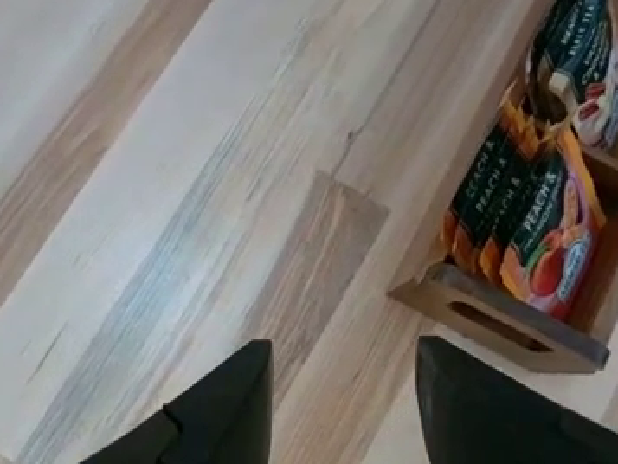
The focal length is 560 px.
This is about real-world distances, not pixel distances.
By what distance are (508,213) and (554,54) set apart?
2.64 inches

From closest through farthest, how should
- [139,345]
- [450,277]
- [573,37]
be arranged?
[450,277], [573,37], [139,345]

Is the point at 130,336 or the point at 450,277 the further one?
the point at 130,336

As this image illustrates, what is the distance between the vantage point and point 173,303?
9.93 inches

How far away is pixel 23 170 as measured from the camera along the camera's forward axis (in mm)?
261

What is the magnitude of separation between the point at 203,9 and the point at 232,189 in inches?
3.74

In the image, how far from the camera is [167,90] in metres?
0.275

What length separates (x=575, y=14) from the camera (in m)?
0.229

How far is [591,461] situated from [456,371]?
29mm

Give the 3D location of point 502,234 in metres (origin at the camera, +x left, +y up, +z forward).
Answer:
(-0.071, -0.001, 0.207)

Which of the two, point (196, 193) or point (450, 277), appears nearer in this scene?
point (450, 277)

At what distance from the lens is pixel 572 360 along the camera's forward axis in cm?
20.6

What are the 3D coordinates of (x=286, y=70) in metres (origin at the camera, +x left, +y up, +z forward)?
(0.011, 0.079, 0.282)

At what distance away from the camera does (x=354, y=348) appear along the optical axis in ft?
0.830

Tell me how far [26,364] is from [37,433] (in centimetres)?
3.0

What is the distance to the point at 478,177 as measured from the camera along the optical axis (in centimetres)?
21.0

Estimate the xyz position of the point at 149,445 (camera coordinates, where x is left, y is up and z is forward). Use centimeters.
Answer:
(1.9, -2.5, 6.3)

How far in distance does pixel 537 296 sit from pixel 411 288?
0.048m

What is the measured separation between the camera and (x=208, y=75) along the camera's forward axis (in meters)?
0.278

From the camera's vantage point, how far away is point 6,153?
262mm

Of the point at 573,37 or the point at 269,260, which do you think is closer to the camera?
the point at 573,37

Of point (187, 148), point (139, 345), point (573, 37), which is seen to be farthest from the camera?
point (187, 148)

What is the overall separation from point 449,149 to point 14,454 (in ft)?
0.795
